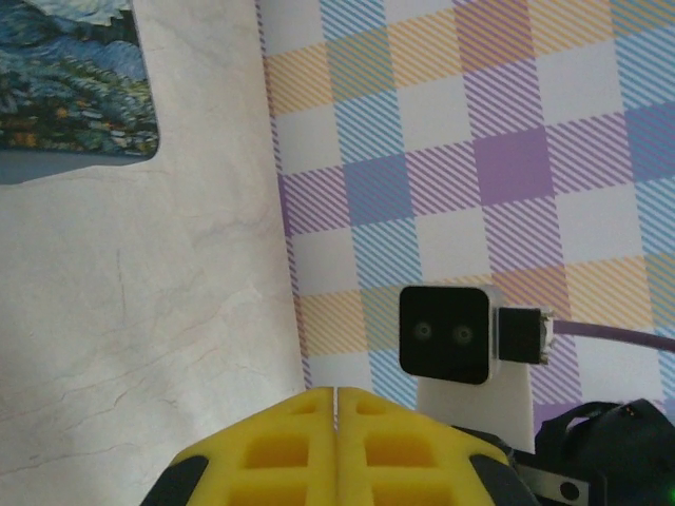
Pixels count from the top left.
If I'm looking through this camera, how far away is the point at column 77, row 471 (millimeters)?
205 millimeters
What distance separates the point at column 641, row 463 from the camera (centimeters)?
18.8 centimeters
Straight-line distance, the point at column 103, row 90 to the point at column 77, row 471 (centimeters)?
18.3 centimeters
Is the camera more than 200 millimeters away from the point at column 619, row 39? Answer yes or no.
yes
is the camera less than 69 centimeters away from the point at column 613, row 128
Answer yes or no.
yes
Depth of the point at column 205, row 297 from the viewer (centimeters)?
33.7 centimeters
